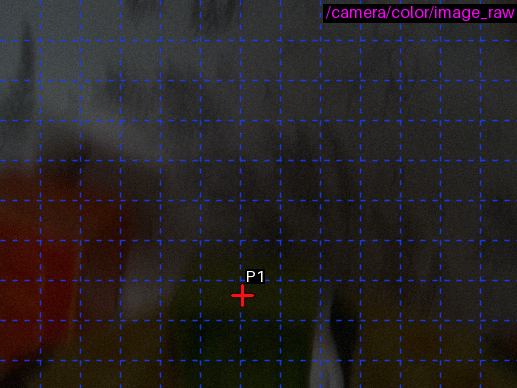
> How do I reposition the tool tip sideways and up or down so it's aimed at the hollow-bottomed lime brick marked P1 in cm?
left: 1 cm and up: 2 cm
